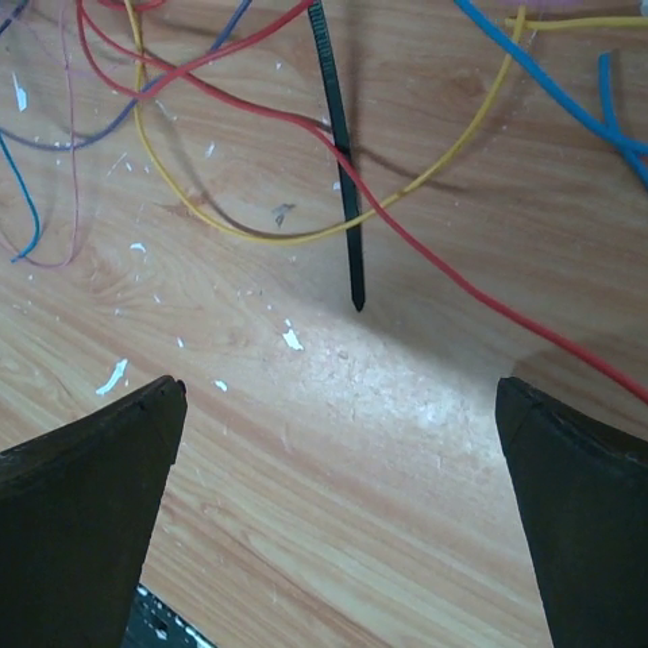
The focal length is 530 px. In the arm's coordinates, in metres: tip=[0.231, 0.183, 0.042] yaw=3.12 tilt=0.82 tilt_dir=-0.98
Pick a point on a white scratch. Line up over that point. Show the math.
White scratch: at (107, 388)
Going straight down, the gripper lands at: (369, 363)
Gap right in the picture ≈ -0.142 m
Gap up in the picture ≈ -0.036 m
Picture right, in the arm's axes = (cos(yaw), sin(yaw)) = (cos(3.12), sin(3.12)) = (-1.000, 0.022)
Picture up, in the arm's axes = (-sin(yaw), cos(yaw)) = (-0.022, -1.000)
Move = gap right × picture right + gap up × picture up = -0.142 × (-1.000, 0.022) + (-0.036) × (-0.022, -1.000) = (0.143, 0.033) m
Target = tip + move = (0.231, 0.183) + (0.143, 0.033) = (0.374, 0.216) m
Distance to move = √(0.143² + 0.033²) = 0.147 m
Lined up before the move (within 0.02 m)? 0.147 ≥ 0.02, so no
